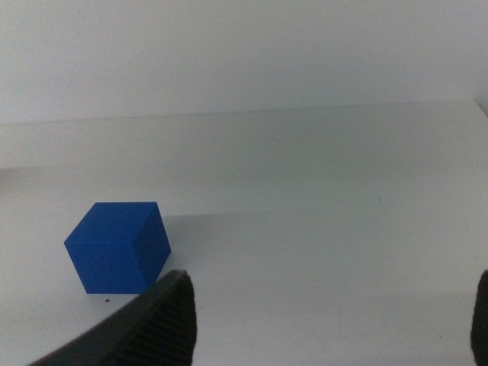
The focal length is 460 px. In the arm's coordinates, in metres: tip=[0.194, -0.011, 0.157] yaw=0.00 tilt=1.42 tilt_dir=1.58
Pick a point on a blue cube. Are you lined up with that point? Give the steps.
Blue cube: pixel (118, 247)
Where the gripper would land, going straight down: below the picture
Gap right in the picture ≈ -0.144 m
Gap up in the picture ≈ 0.166 m
Picture right, in the arm's axes = (cos(yaw), sin(yaw)) = (cos(0.00), sin(0.00)) = (1.000, 0.000)
Picture up, in the arm's axes = (-sin(yaw), cos(yaw)) = (0.000, 1.000)
Move = gap right * picture right + gap up * picture up = -0.144 * (1.000, 0.000) + 0.166 * (0.000, 1.000) = (-0.144, 0.166) m
New position = tip + move = (0.194, -0.011) + (-0.144, 0.166) = (0.050, 0.155) m
Length of the move = sqrt((-0.144)^2 + 0.166^2) = 0.220 m
Lined up (within 0.02 m)? 0.220 >= 0.02, so no
